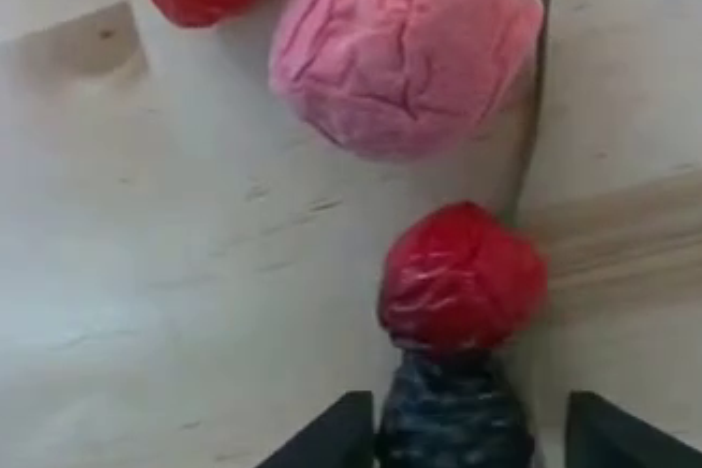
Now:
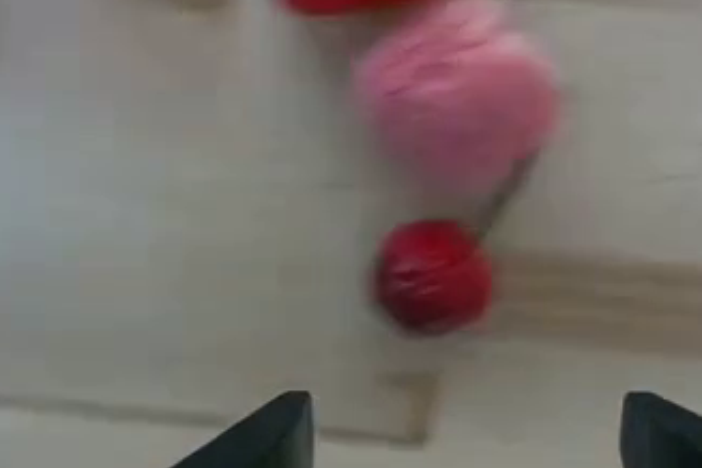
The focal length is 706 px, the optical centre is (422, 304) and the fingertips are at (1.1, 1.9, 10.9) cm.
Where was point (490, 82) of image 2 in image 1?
[407, 10]
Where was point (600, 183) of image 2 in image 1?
[644, 81]
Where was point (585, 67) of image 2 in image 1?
out of view
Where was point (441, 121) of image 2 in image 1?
[367, 82]
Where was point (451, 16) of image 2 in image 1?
out of view
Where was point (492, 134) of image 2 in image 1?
[438, 72]
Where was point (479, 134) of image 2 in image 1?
[425, 84]
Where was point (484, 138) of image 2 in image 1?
[433, 87]
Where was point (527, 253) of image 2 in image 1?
[580, 204]
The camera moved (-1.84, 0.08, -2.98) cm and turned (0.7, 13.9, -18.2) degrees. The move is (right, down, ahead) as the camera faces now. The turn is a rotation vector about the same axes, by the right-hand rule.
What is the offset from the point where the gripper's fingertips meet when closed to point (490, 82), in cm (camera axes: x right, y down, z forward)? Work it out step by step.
Match in image 1: (407, 10)
Lens distortion: small
Corrected for the turn = (407, 10) rotated by (-0.7, -13.9, 18.2) degrees = (329, -3)
Parallax in x = 329 − 490 = -161 px
Pixels from centre = 329 − 422 = -93 px
Depth = (focal length × move right − pixels from centre × move ahead) ÷ parallax = (706 × (-1.84) − (-93) × (-2.98)) ÷ (-161) = (-1299.04 − 277.14) ÷ (-161) = -1576.18 ÷ (-161) = 9.8 cm
Right of the camera = (x − centre x) × depth ÷ focal length = (490 − 422) × 9.8 ÷ 706 = 0.9 cm
Down from the camera = (y − centre y) × depth ÷ focal length = (82 − 304) × 9.8 ÷ 706 = -3.1 cm
From the fingertips = (right, down, depth) − fingertips = (0.9, -3.1, 9.8) − (1.1, 1.9, 10.9) = (-0.2, -5.0, -1.1) cm
Would closing now pinch that exact spot? no
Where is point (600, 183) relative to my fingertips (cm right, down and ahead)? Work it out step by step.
Match in image 1: (644, 81)
Lens distortion: small
Corrected for the turn = (644, 81) rotated by (-0.7, -13.9, 18.2) degrees = (521, 152)
Parallax in x = 521 − 600 = -79 px
Pixels from centre = 521 − 422 = 99 px
Depth = (focal length × move right − pixels from centre × move ahead) ÷ parallax = (706 × (-1.84) − 99 × (-2.98)) ÷ (-79) = (-1299.04 − (-295.02)) ÷ (-79) = -1004.02 ÷ (-79) = 12.7 cm
Right of the camera = (x − centre x) × depth ÷ focal length = (600 − 422) × 12.7 ÷ 706 = 3.2 cm
Down from the camera = (y − centre y) × depth ÷ focal length = (183 − 304) × 12.7 ÷ 706 = -2.2 cm
From the fingertips = (right, down, depth) − fingertips = (3.2, -2.2, 12.7) − (1.1, 1.9, 10.9) = (2.1, -4.1, 1.8) cm
Would closing now pinch that exact spot? no
